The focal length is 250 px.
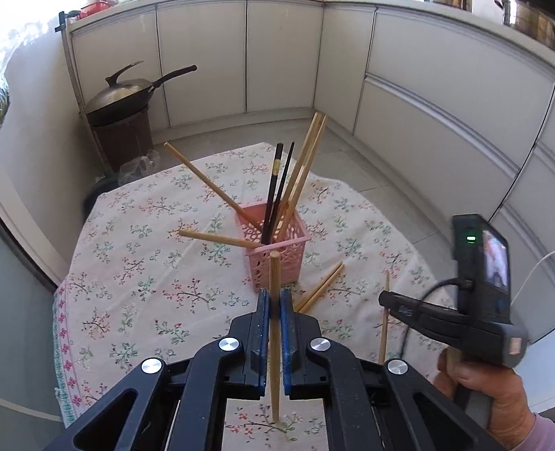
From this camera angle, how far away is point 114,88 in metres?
0.67

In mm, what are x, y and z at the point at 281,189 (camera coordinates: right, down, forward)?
(5, -46, 309)

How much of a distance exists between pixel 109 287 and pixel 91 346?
0.10m

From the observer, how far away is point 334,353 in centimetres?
7.0

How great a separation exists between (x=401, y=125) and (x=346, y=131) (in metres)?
0.40

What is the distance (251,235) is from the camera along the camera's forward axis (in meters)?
0.33

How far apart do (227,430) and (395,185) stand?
1.05 m

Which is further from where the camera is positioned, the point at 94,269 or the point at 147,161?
the point at 147,161

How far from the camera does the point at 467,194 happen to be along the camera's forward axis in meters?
0.61

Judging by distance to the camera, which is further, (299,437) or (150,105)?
(150,105)

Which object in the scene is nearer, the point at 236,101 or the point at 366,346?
the point at 366,346

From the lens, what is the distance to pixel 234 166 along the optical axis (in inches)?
20.91

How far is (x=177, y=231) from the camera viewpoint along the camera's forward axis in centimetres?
39.8

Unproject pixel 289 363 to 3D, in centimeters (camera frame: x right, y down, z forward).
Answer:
(0.4, 4.3, 6.9)

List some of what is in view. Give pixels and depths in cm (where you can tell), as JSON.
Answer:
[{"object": "floral tablecloth", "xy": [148, 279], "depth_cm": 33.8}, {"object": "pale round wooden chopstick", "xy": [275, 335]}, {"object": "pink perforated plastic basket", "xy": [283, 261]}]

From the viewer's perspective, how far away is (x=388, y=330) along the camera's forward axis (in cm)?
30.0

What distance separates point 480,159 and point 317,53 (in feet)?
3.25

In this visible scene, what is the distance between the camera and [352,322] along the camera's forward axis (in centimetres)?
30.8
